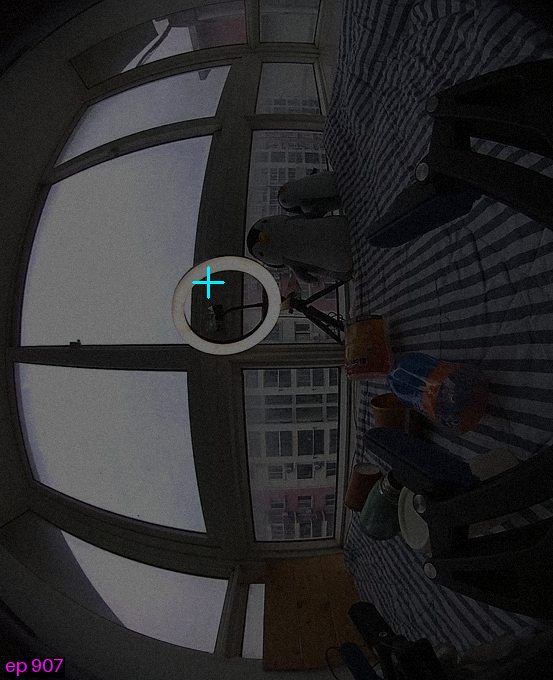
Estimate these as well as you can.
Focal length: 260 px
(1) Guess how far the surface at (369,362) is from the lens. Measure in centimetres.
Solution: 39.1
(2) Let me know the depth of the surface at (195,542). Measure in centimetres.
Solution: 65.9
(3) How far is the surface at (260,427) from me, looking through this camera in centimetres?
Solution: 75.8
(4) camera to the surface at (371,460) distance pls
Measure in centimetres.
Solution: 49.7
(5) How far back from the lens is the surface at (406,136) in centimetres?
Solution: 27.7
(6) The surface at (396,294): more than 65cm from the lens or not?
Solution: no
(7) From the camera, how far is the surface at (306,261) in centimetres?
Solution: 67.1
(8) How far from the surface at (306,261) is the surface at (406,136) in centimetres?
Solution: 42.9
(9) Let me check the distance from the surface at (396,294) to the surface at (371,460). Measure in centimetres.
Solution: 34.3
